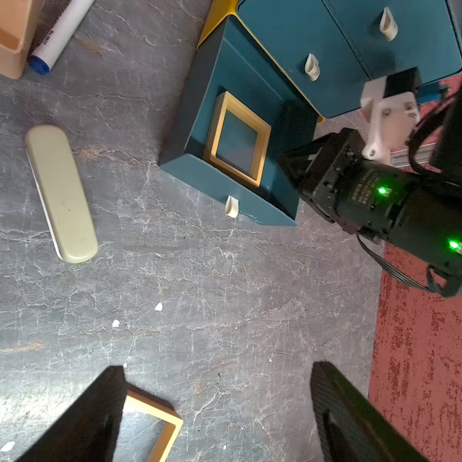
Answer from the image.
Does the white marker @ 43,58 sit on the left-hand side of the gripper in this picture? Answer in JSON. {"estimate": true}
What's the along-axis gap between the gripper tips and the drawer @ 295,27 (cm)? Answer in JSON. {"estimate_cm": 26.1}
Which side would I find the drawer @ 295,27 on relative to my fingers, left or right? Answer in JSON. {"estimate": "right"}
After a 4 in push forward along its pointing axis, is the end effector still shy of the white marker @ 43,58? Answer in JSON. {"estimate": true}
